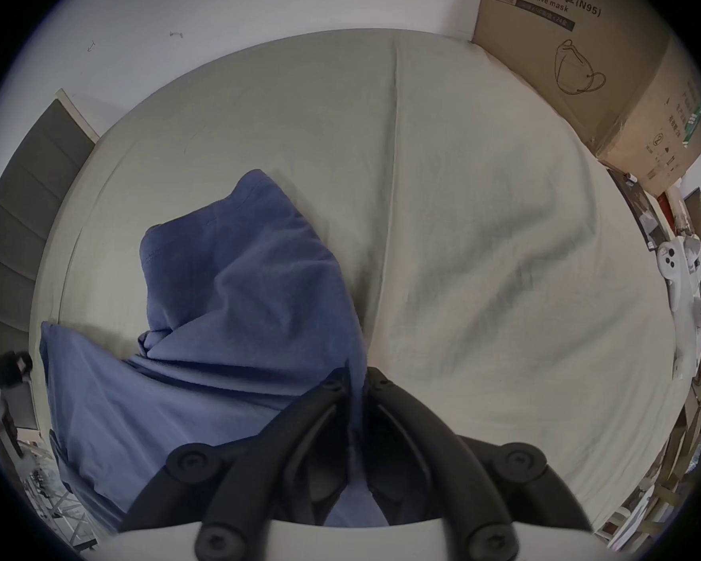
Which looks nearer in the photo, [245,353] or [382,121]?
[245,353]

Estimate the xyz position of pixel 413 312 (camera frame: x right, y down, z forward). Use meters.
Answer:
(0.037, 0.019, 0.129)

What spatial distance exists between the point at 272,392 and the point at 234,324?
49mm

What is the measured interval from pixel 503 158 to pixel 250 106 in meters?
0.30

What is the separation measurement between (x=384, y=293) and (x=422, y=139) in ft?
0.50

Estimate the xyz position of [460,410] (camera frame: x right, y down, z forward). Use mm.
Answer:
(65, 78, 111)

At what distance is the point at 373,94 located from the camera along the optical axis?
0.21 metres

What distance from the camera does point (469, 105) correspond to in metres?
0.20

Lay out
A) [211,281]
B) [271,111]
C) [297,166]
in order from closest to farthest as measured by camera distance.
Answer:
[211,281]
[297,166]
[271,111]

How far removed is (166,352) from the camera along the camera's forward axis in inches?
5.04

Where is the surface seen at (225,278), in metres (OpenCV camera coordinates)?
(-0.086, -0.001, 0.140)

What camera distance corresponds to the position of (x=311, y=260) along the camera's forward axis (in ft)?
0.44

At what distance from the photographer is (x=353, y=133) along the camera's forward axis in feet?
0.59

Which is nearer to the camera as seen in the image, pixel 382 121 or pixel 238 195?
pixel 238 195

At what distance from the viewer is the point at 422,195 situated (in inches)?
6.10

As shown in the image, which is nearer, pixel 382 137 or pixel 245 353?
pixel 245 353

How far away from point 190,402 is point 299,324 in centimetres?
10.4

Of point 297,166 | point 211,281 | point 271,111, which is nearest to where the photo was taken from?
point 211,281

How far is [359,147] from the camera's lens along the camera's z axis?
0.17 m

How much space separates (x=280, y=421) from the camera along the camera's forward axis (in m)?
0.06

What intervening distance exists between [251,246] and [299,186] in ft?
0.20

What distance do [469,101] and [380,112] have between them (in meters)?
0.13

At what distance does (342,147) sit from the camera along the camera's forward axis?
17.6cm
